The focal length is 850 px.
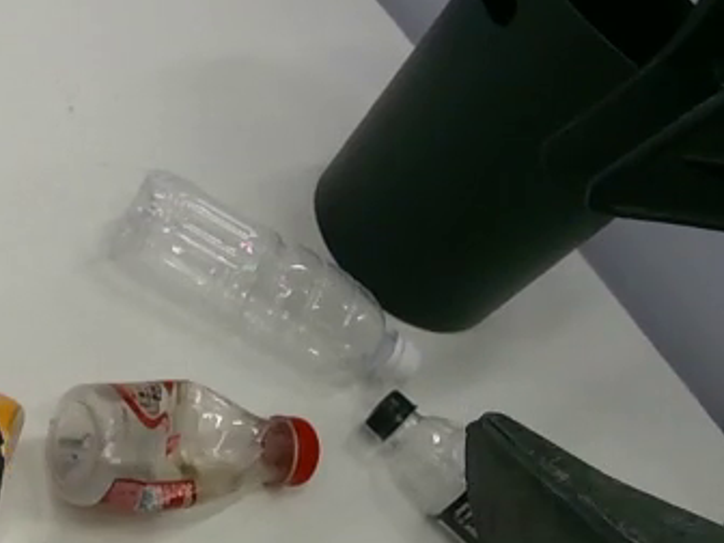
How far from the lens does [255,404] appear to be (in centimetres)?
51.2

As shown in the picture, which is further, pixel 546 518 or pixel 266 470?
pixel 266 470

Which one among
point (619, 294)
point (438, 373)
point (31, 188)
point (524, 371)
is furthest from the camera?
point (619, 294)

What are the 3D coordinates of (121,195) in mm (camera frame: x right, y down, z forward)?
(-160, -51, 552)

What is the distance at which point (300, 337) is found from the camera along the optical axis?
0.549 metres

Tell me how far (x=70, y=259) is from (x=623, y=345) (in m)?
0.522

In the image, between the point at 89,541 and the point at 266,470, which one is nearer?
the point at 89,541

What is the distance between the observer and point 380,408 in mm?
532

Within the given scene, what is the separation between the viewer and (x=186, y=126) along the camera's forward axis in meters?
0.632

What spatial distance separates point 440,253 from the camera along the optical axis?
23.54 inches

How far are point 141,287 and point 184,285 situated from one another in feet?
0.096

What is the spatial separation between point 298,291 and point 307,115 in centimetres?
24.5

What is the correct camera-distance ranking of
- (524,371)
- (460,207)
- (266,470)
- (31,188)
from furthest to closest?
(524,371), (460,207), (31,188), (266,470)

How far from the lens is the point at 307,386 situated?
1.791ft

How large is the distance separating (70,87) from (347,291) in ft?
0.812

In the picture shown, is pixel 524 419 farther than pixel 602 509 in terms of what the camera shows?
Yes

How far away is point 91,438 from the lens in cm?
38.4

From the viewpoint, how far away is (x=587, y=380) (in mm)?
736

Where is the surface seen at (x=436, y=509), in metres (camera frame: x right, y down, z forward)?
(0.046, 0.149, 0.528)

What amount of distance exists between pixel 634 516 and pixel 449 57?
1.600 ft

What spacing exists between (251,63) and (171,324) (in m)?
0.306

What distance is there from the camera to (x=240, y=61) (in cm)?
72.5

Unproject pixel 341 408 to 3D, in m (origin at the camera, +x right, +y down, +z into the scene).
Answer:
(-0.014, 0.090, 0.553)
